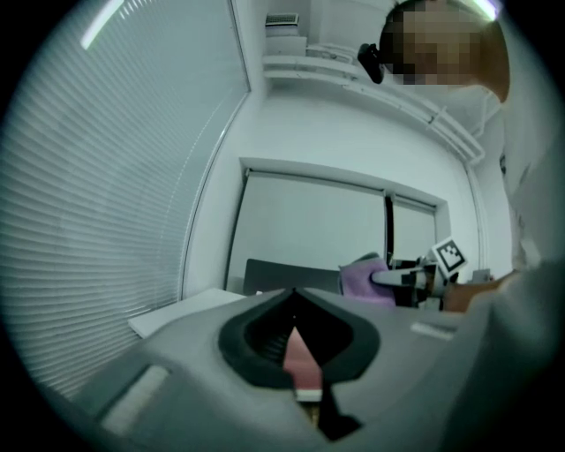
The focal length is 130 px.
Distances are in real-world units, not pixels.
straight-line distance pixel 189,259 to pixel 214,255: 27.5 centimeters.
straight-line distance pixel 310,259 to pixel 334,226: 35.7 centimeters.
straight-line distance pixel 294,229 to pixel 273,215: 22.3 centimeters.
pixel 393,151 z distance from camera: 113.8 centimeters.
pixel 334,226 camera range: 114.1 centimeters.
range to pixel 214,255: 95.0 centimeters.
